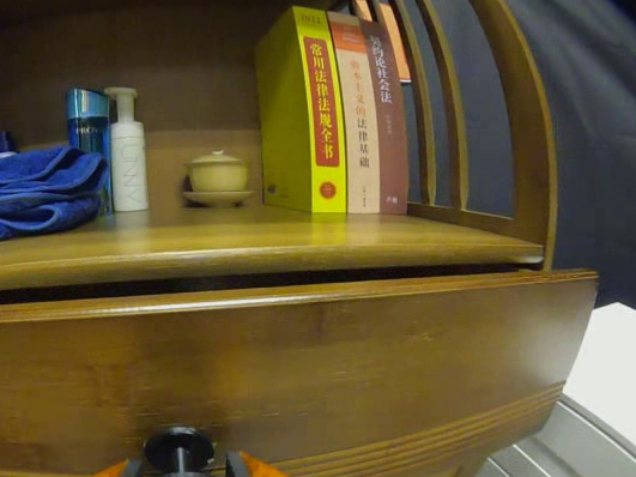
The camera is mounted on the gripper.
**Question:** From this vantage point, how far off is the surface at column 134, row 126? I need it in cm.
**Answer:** 43.8

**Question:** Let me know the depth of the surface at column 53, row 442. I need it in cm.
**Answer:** 10.9

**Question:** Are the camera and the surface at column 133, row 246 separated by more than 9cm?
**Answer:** yes

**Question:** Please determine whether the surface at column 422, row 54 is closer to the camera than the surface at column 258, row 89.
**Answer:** yes

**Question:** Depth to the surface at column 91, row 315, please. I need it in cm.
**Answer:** 11.4

